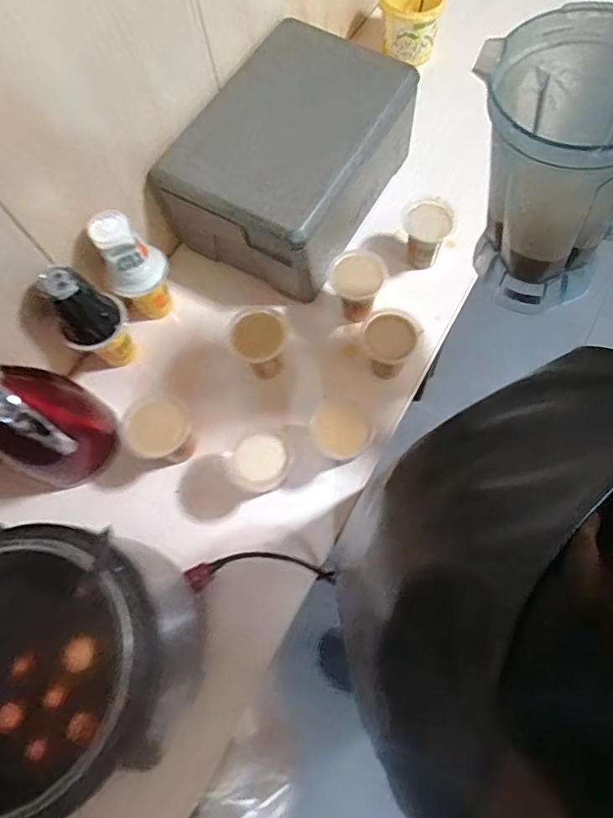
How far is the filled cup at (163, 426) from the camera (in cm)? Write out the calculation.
Edge pixels: (121, 436), (194, 436)
True size ≈ 10.3 cm
Size in pixels = 194 - 121 = 73 px
Focal length ≈ 540 px
Depth = focal length · true size / size in pixels = 540 · 10.3 / 73 = 76.2 cm
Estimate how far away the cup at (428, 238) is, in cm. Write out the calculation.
Edge pixels: (445, 202), (409, 267)
True size ≈ 12.7 cm
Size in pixels = √((445 - 409)² + (267 - 202)²) = 74 px
Depth = focal length · true size / size in pixels = 540 · 12.7 / 74 = 92.7 cm
